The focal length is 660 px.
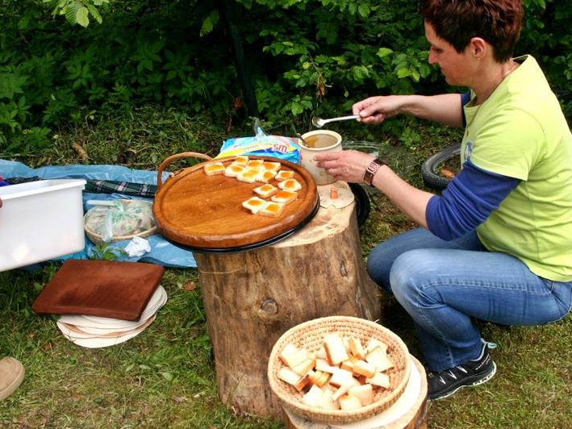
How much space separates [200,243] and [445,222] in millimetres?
938

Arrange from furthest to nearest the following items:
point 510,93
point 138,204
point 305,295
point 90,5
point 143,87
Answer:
1. point 143,87
2. point 138,204
3. point 90,5
4. point 305,295
5. point 510,93

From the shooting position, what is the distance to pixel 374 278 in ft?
10.4

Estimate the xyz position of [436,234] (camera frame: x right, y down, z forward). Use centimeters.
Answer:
(57, 8, 247)

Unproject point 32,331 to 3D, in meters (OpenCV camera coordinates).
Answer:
(-1.35, 0.62, 3.58)

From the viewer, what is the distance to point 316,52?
5.10 meters

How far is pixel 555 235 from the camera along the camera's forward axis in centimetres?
256

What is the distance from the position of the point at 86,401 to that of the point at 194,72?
297cm

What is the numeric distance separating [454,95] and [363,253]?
1206 millimetres

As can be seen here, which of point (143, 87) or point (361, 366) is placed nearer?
point (361, 366)

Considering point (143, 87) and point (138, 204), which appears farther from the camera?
point (143, 87)

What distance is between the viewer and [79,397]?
125 inches

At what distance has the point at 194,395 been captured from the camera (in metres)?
3.14

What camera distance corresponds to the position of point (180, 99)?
17.4ft

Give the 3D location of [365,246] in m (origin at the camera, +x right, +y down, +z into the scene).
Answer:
(0.49, 0.20, 4.04)

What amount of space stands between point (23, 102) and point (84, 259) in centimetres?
171

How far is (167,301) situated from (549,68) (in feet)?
11.4

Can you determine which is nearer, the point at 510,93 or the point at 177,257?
the point at 510,93

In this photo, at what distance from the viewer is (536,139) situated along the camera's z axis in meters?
2.30

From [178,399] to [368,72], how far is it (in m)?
2.65

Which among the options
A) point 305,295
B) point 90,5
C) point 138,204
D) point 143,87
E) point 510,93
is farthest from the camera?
point 143,87

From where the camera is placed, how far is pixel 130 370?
130 inches

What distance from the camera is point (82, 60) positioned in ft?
17.5
